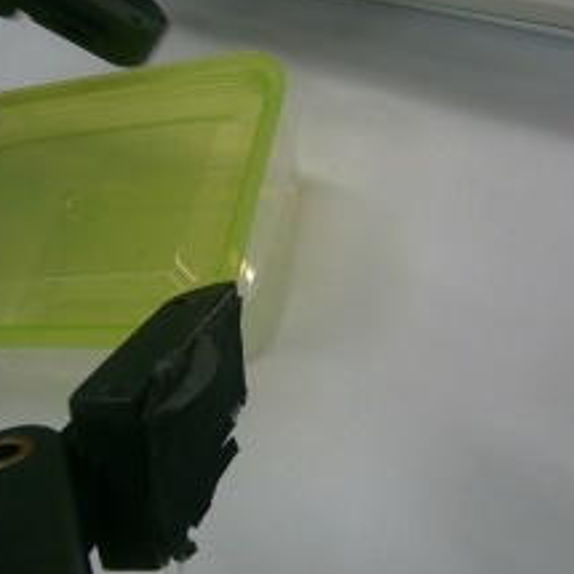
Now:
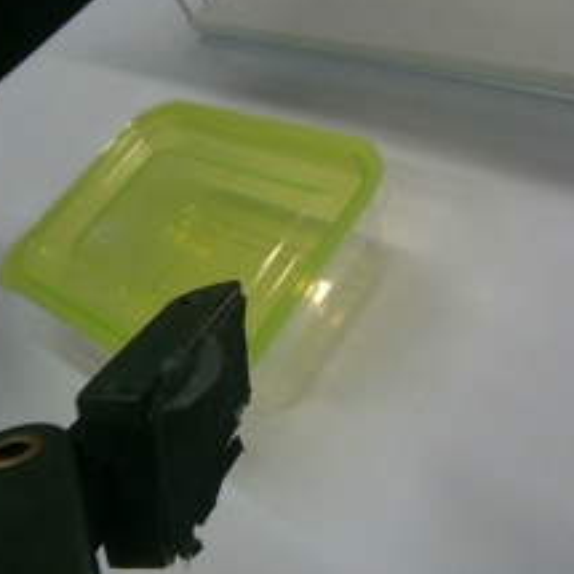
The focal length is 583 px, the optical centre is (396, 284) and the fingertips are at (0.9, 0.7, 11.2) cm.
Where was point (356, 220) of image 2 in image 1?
[269, 155]
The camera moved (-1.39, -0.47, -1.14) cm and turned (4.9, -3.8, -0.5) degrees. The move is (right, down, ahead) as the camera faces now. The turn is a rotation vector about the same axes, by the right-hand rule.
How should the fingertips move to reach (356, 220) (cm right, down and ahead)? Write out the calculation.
In image 1: (269, 155)
Lens distortion: small
Corrected for the turn = (269, 155) rotated by (-4.9, 3.8, 0.5) degrees = (311, 207)
Shift in x = 311 - 356 = -45 px
Pixels from centre = 311 - 396 = -85 px
Depth = (focal length * move right - pixels from centre * move ahead) / shift = (583 * (-1.39) - (-85) * (-1.14)) / (-45) = (-810.37 - 96.9) / (-45) = -907.27 / (-45) = 20.2 cm
Right of the camera = (x - centre x) * depth / focal length = (356 - 396) * 20.2 / 583 = -1.4 cm
Down from the camera = (y - centre y) * depth / focal length = (220 - 284) * 20.2 / 583 = -2.2 cm
Offset = (right, down, depth) - fingertips = (-1.4, -2.2, 20.2) - (0.9, 0.7, 11.2) = (-2.3, -2.9, 9.0) cm
If I closed now, would that point be between the fingertips? no
